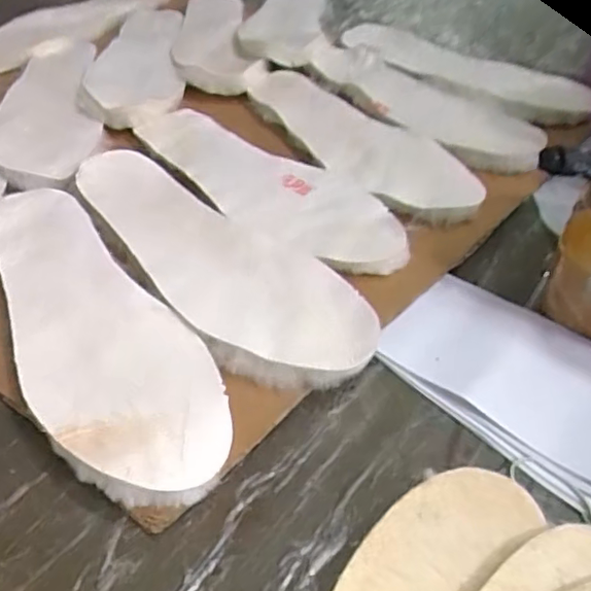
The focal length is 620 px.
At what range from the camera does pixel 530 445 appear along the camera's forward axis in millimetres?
331

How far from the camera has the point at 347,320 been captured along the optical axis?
365 mm

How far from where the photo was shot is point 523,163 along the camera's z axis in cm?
50.4

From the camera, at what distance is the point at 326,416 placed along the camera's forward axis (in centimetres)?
35.2

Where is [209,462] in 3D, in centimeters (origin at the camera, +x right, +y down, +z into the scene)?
(-4.2, 8.2, 30.4)

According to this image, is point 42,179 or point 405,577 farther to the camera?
point 42,179

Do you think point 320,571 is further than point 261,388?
No

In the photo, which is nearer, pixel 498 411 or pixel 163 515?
pixel 163 515

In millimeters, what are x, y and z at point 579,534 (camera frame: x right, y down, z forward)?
(132, 112, 290)

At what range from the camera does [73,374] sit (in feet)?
1.121

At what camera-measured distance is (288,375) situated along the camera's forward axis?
34.6cm

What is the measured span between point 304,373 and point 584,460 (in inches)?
5.99

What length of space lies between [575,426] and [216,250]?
24.3 cm

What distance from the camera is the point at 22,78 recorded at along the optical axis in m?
0.605

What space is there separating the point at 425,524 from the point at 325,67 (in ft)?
1.560

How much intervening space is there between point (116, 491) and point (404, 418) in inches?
6.27

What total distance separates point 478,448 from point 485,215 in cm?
19.7

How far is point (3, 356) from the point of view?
1.209ft

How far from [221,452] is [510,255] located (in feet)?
0.881

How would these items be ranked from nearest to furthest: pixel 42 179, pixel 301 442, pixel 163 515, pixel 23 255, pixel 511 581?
pixel 511 581, pixel 163 515, pixel 301 442, pixel 23 255, pixel 42 179

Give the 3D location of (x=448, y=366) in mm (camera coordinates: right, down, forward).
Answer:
(92, 42, 372)

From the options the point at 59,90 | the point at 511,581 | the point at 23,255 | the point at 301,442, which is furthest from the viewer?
the point at 59,90

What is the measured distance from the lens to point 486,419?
1.121ft
